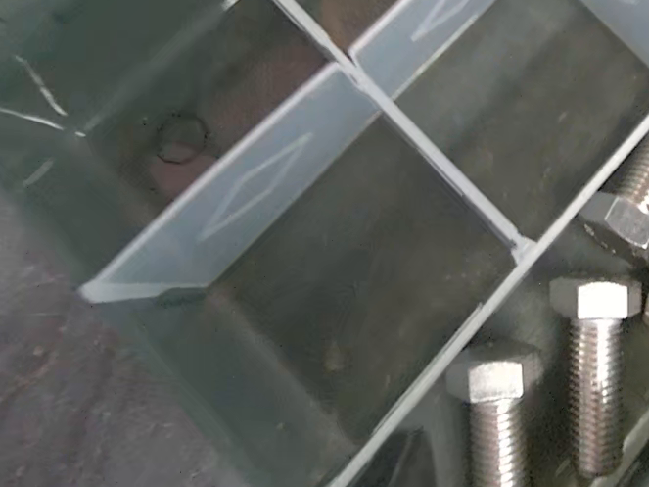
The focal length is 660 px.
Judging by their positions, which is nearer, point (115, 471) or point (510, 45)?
point (510, 45)

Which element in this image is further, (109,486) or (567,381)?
(109,486)

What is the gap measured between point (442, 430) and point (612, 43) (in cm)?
12.5

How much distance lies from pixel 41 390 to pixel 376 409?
0.094 metres

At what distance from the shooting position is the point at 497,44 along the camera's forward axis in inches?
8.17

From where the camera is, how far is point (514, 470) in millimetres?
185

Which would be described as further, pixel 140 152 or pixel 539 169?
pixel 140 152

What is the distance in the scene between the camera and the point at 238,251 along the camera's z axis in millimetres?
219

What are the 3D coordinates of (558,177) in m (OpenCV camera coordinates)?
(0.072, -0.018, 0.201)

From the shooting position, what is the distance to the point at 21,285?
0.243 meters

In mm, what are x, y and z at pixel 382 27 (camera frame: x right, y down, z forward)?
(13, -48, 160)

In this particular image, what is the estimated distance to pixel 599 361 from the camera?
179 millimetres

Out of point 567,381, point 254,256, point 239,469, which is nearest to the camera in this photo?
point 239,469

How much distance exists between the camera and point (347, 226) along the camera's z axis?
0.217 m

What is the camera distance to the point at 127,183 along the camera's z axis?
23.4 cm

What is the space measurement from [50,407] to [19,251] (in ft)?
0.143

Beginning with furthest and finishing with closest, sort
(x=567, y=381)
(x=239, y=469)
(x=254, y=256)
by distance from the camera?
1. (x=254, y=256)
2. (x=567, y=381)
3. (x=239, y=469)

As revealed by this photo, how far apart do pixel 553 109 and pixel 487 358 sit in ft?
0.250

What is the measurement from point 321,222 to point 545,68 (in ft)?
0.277

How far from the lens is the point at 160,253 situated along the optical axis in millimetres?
181

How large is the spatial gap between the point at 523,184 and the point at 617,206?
37 millimetres

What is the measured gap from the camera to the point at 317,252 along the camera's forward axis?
0.219m

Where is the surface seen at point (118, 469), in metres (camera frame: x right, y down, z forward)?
(-0.051, 0.056, 0.232)
